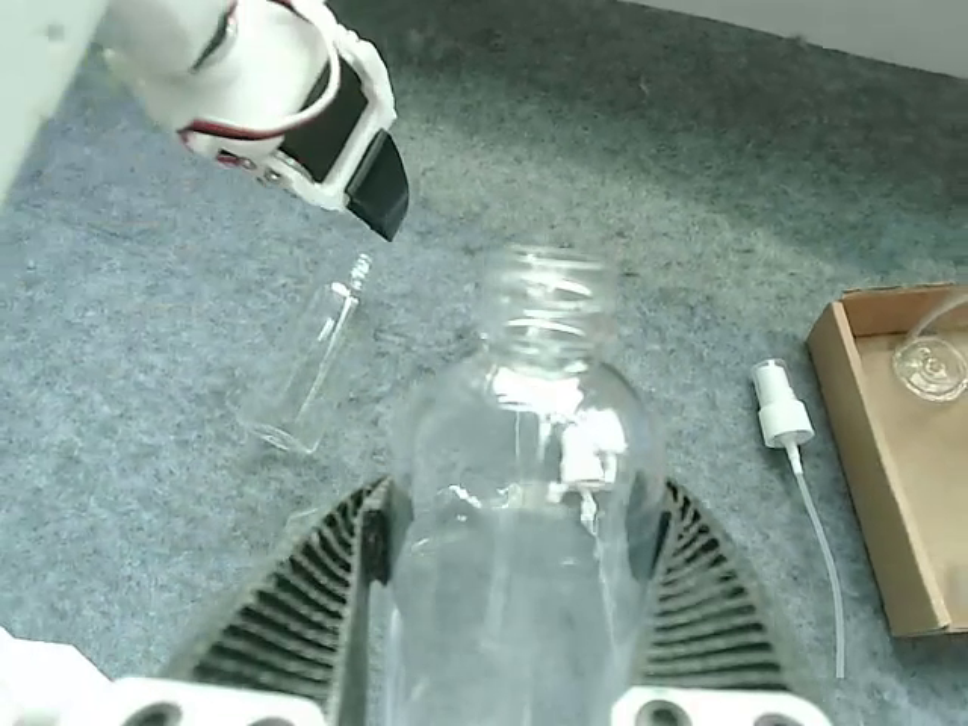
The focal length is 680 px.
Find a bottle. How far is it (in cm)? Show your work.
Position in the image: (288, 407)
Opposite edges: (270, 442), (361, 254)
Size in the image = √((361 - 270)² + (442 - 254)²) = 209 px
Physical size ≈ 12.2 cm
Depth = focal length × physical size / size in the image = 680 × 12.2 / 209 = 39.7 cm
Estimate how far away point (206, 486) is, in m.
0.35
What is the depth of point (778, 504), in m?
0.34
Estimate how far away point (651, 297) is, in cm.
38.6
